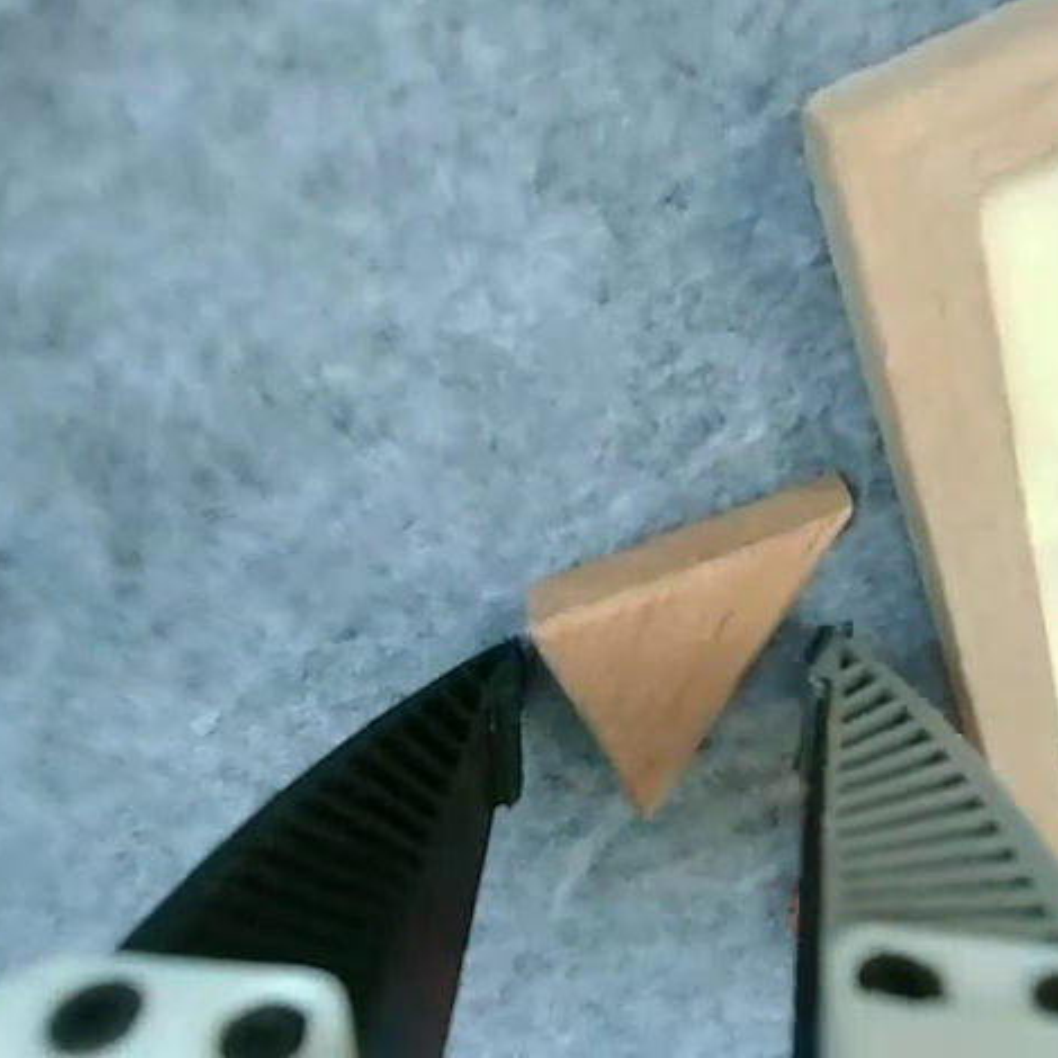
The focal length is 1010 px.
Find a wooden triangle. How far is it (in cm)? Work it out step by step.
Position in the image: (651, 631)
Endpoints: (608, 556), (756, 654)
Size in pixels = √((756 - 608)² + (654 - 556)²) = 178 px
True size ≈ 1.9 cm
Distance from the camera = focal length × true size / size in pixels = 1010 × 1.9 / 178 = 10.8 cm
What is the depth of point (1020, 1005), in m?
0.07
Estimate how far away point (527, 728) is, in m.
0.12
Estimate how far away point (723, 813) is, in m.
0.14
